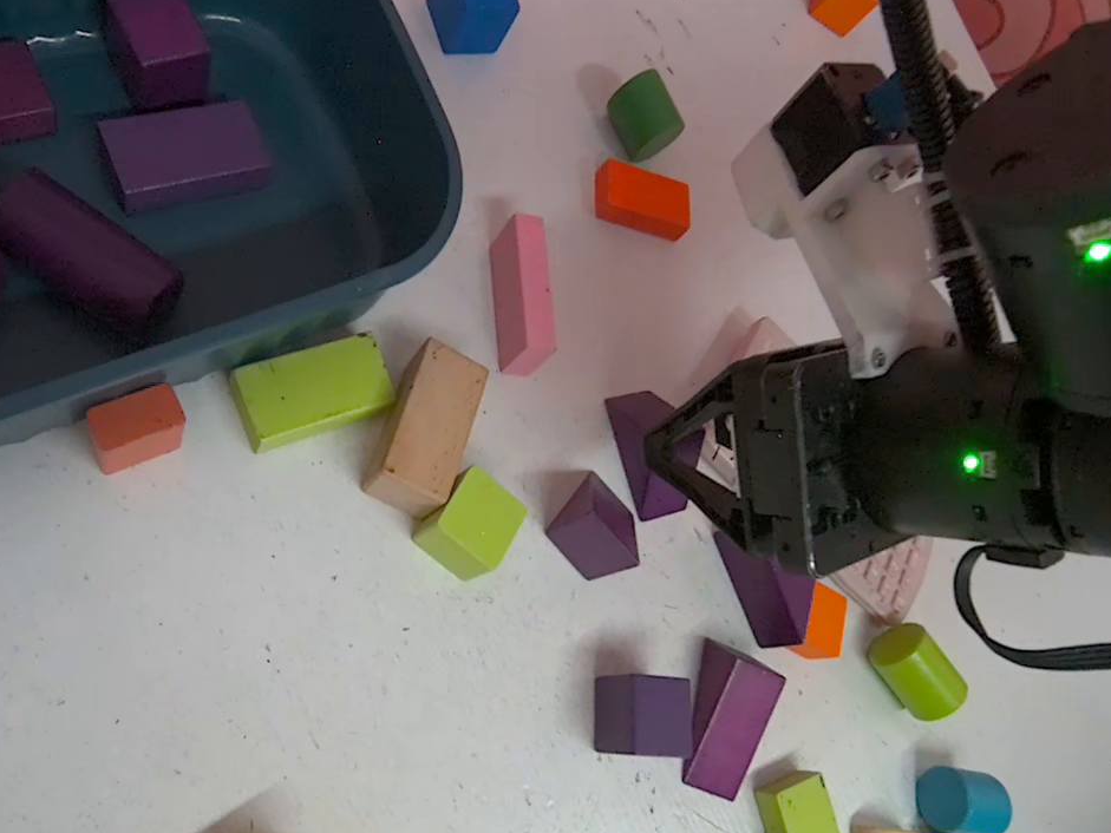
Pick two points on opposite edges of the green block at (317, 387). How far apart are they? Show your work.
Real size ≈ 6.0 cm
Edge pixels: (241, 413), (385, 366)
Size in the image = √((385 - 241)² + (413 - 366)²) = 151 px
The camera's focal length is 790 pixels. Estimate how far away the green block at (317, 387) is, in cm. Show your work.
Depth = focal length · real size / size in the image = 790 · 6.0 / 151 = 31.4 cm
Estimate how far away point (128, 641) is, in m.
0.278
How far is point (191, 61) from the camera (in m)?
0.304
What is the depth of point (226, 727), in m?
0.283
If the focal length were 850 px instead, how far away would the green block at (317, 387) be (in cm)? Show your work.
Depth = focal length · real size / size in the image = 850 · 6.0 / 151 = 33.8 cm
